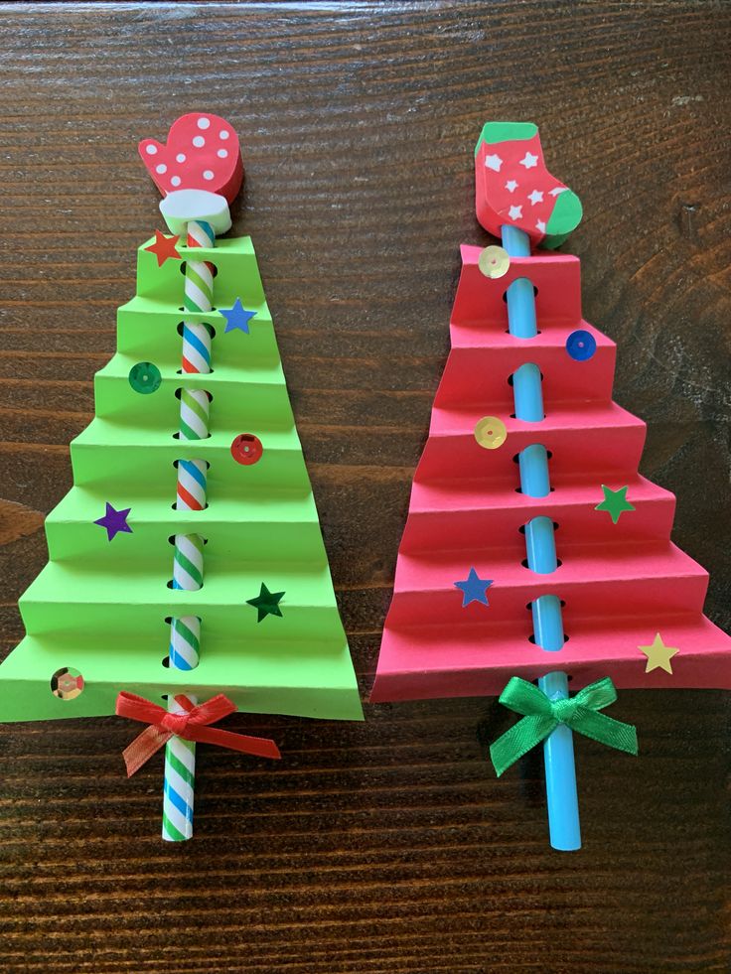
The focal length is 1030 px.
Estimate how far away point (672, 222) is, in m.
0.307
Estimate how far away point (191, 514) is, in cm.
25.9
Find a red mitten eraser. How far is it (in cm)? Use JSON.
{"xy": [196, 157], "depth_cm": 28.7}
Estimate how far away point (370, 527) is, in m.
0.283
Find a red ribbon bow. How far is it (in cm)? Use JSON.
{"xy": [184, 728], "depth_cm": 24.8}
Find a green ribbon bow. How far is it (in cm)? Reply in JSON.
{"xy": [555, 716], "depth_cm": 25.4}
